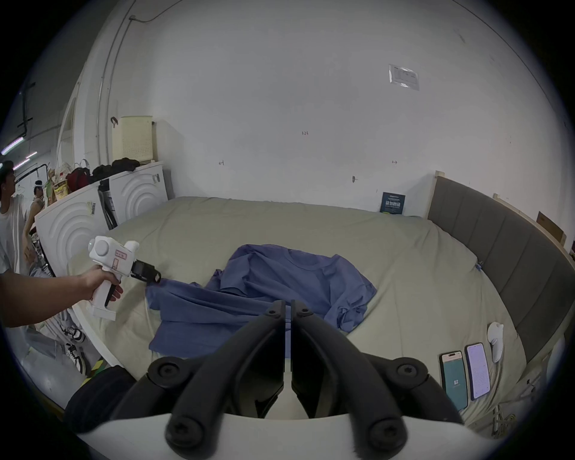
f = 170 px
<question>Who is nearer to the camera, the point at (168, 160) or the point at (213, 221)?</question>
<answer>the point at (213, 221)</answer>
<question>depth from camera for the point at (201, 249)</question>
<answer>approx. 23.4 inches</answer>
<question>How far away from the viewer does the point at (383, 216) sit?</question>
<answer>approx. 37.5 inches</answer>
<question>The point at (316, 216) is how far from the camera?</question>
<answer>approx. 36.2 inches</answer>
